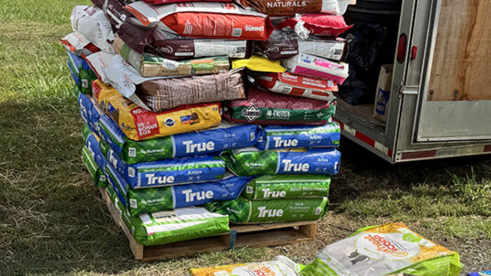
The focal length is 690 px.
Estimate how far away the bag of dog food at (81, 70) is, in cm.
576.6
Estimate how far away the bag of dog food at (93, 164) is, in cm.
563.3
